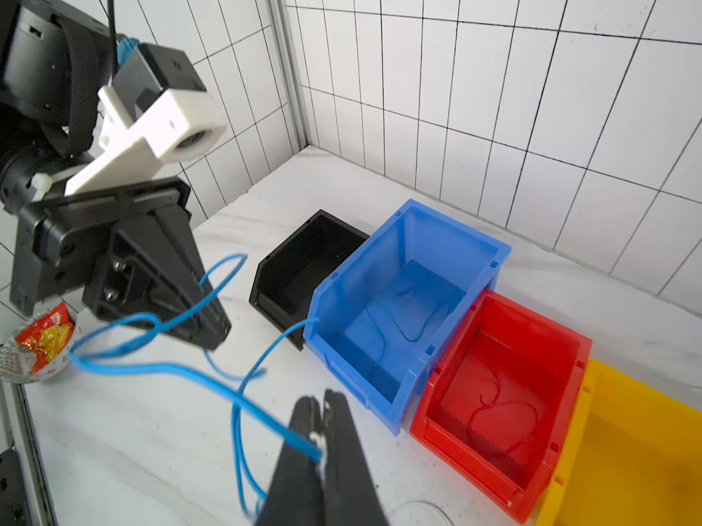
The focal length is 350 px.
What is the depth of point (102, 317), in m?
0.206
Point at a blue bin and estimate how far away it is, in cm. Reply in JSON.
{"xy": [398, 296], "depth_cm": 53.9}
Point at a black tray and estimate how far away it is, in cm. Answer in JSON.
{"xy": [311, 252], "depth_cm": 60.6}
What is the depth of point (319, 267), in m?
0.607
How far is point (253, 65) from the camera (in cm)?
75.9
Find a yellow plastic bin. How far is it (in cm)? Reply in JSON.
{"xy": [653, 464], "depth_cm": 35.3}
